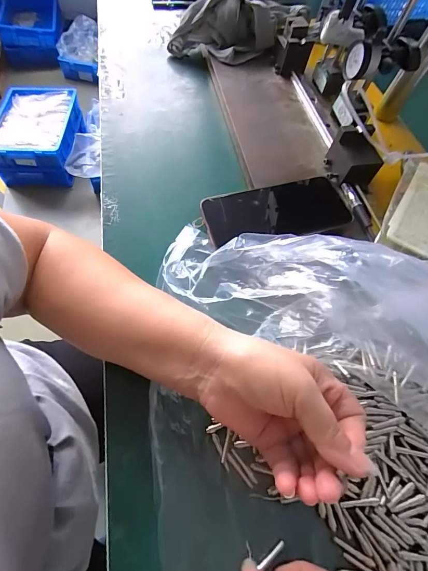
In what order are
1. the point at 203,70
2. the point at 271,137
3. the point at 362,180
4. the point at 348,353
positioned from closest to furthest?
the point at 348,353 → the point at 362,180 → the point at 271,137 → the point at 203,70

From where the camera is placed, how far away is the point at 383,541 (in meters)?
0.274

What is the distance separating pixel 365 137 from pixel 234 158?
161 mm

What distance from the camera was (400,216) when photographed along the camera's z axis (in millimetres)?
363

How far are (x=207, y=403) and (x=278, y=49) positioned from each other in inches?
21.04

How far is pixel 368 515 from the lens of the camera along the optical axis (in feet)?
0.919

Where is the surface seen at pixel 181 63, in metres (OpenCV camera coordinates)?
(-0.063, -0.411, 0.554)

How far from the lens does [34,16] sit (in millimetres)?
1824

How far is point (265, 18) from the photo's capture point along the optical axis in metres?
0.503

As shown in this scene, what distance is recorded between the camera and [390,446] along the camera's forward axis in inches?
11.79

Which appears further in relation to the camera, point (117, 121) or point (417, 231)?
point (117, 121)

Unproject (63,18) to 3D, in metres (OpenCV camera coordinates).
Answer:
(-1.045, -1.854, 1.961)

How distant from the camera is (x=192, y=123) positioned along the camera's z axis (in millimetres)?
472

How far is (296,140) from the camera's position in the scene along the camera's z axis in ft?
1.444

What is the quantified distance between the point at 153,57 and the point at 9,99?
1.192 meters

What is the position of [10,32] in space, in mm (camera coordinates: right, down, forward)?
(-1233, -1534, 1685)

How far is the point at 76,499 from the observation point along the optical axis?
14.01 inches

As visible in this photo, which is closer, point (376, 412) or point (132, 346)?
point (132, 346)

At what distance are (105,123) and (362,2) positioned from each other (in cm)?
37.3

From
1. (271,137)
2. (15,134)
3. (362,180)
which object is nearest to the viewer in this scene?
(362,180)

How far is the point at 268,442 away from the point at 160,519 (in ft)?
0.327

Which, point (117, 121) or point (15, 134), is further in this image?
point (15, 134)

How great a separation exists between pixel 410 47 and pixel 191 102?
0.286 m
